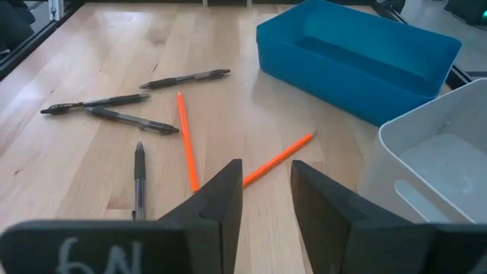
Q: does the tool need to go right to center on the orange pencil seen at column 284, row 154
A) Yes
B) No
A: A) Yes
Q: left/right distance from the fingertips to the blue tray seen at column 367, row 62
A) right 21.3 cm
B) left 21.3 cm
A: A) right 21.3 cm
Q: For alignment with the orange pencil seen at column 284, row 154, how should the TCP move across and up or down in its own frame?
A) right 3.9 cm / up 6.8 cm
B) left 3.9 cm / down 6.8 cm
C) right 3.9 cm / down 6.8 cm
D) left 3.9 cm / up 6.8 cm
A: C) right 3.9 cm / down 6.8 cm
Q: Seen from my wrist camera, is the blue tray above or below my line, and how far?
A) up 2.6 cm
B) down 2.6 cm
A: A) up 2.6 cm
